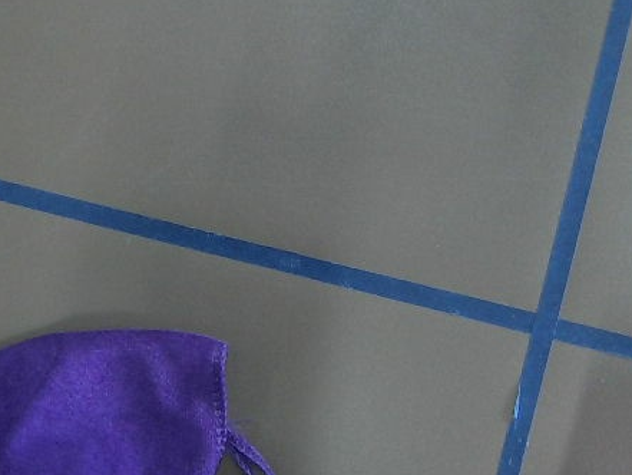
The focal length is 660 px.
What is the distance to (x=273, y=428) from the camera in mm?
314

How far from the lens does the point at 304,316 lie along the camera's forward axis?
0.31m

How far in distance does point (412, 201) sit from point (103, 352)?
15.7 centimetres

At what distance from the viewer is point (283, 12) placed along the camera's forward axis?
30.8 cm

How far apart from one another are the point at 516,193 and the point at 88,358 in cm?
21.0

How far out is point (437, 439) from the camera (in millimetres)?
309

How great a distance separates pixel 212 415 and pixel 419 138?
0.519 ft

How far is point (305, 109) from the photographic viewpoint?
1.013 ft

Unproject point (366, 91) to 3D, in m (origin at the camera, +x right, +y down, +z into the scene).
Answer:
(0.023, -0.068, 0.307)

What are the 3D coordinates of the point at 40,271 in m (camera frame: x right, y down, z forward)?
(-0.132, 0.016, 0.317)

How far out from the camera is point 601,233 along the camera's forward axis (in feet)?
1.00

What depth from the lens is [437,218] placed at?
307mm

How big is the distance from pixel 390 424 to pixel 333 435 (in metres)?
0.03

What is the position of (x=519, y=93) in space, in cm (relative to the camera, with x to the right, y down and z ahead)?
(9.4, -6.6, 30.4)

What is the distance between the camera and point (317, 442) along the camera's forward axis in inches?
12.30

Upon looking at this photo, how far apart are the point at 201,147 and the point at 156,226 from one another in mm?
43

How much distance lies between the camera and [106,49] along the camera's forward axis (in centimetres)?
31.2

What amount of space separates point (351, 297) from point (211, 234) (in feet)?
0.24
